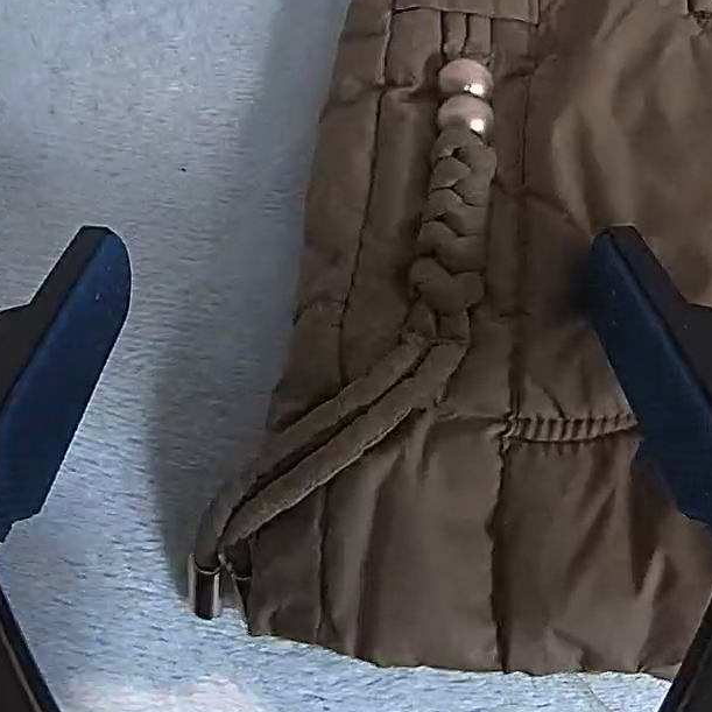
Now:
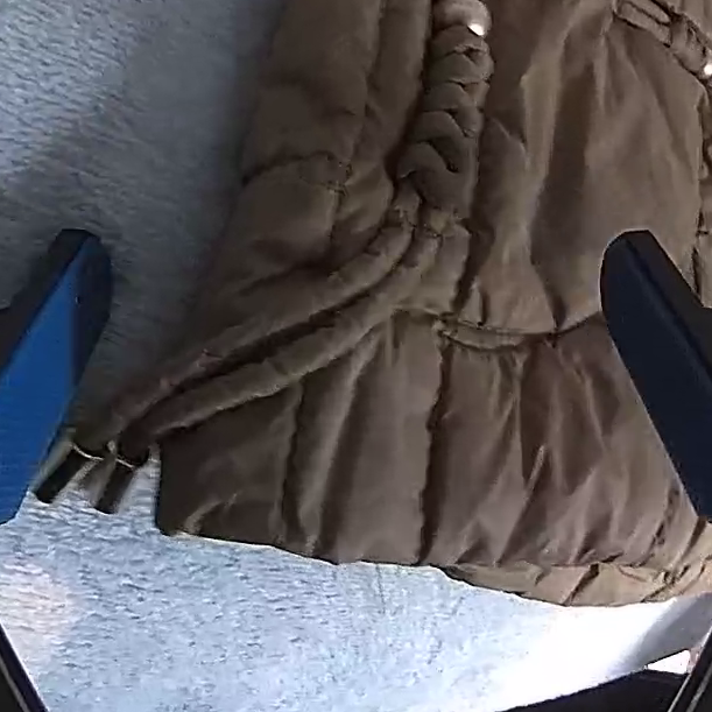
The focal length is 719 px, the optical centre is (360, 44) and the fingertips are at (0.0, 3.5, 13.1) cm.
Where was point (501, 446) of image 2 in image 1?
[585, 548]
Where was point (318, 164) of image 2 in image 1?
[319, 307]
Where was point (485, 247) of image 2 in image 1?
[530, 336]
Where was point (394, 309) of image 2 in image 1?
[413, 419]
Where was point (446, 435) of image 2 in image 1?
[507, 538]
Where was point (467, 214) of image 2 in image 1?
[508, 306]
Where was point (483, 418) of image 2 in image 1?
[549, 518]
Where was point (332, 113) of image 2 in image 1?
[336, 256]
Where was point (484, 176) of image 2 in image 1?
[524, 261]
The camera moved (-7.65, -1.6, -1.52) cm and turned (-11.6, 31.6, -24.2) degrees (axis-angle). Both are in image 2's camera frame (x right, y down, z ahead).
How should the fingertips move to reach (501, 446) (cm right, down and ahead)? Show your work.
Same point in image 1: (585, 548)
Lens distortion: noticeable, but triangulation still works here
Without the rotation = (585, 548) rotated by (11.6, -31.6, 24.2) degrees = (-1, 340)
Parallax in x = -1 − 501 = -502 px
Pixels from centre = -1 − 360 = -361 px
Depth = (focal length × move right − pixels from centre × move ahead) ÷ parallax = (719 × (-7.65) − (-361) × (-1.52)) ÷ (-502) = (-5500.35 − 548.72) ÷ (-502) = -6049.07 ÷ (-502) = 12.0 cm
Right of the camera ≈ 2.7 cm
Down from the camera ≈ 7.7 cm
From the fingertips = (right, down, depth) − fingertips = (2.7, 7.7, 12.0) − (0.0, 3.5, 13.1) = (2.7, 4.2, -1.1) cm
Would closing now pinch that exact spot? no
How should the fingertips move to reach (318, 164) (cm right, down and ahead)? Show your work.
Same point in image 1: (319, 307)
Lens distortion: small
Without the rotation = (319, 307) rotated by (11.6, -31.6, 24.2) degrees = (-219, 54)
Parallax in x = -219 − 318 = -537 px
Pixels from centre = -219 − 360 = -579 px
Depth = (focal length × move right − pixels from centre × move ahead) ÷ parallax = (719 × (-7.65) − (-579) × (-1.52)) ÷ (-537) = (-5500.35 − 880.08) ÷ (-537) = -6380.43 ÷ (-537) = 11.9 cm
Right of the camera = (x − centre x) × depth ÷ focal length = (318 − 360) × 11.9 ÷ 719 = -0.7 cm
Down from the camera = (y − centre y) × depth ÷ focal length = (164 − 44) × 11.9 ÷ 719 = 2.0 cm
From the fingertips = (right, down, depth) − fingertips = (-0.7, 2.0, 11.9) − (0.0, 3.5, 13.1) = (-0.7, -1.5, -1.2) cm
Would closing now pinch that exact spot? maybe
